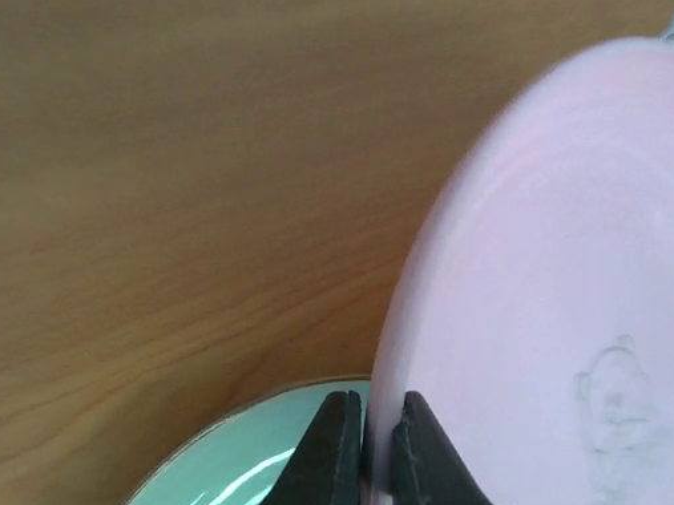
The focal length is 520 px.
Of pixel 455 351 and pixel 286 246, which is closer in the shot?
pixel 455 351

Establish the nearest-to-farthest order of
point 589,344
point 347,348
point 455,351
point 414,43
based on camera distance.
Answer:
point 455,351 → point 589,344 → point 347,348 → point 414,43

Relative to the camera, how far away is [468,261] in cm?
12.0

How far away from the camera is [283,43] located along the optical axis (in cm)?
21.2

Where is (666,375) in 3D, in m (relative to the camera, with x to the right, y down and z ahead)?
(0.099, 0.037, 0.151)

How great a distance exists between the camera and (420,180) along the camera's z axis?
0.221m

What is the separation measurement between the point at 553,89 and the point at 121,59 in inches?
6.09

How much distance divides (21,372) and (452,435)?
14.4cm

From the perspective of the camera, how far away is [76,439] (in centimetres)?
18.0

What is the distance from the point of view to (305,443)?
73 mm

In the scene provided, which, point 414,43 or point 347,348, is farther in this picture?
point 414,43

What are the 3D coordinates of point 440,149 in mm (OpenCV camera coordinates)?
(45, -45, 225)

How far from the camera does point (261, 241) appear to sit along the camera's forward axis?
0.662ft

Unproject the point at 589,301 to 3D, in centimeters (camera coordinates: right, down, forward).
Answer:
(7.0, 1.3, 14.0)

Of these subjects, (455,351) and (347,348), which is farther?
(347,348)

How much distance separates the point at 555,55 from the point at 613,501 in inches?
7.87

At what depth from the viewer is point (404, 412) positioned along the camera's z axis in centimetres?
8.2

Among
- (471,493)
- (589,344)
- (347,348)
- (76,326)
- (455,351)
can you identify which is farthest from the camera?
(347,348)

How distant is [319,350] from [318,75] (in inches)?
4.40

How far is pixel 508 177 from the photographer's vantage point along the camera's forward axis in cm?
12.8

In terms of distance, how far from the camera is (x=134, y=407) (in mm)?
185

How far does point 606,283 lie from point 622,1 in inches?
7.84

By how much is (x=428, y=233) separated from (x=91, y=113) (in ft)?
0.459
